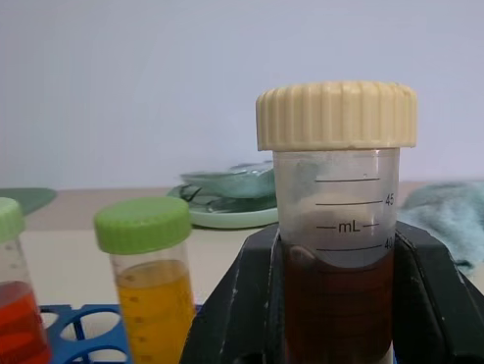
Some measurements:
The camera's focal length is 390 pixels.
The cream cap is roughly 1.2 centimeters across.
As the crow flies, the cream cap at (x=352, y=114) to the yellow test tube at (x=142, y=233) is 9.9 centimeters.
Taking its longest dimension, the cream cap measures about 3.2 centimeters.
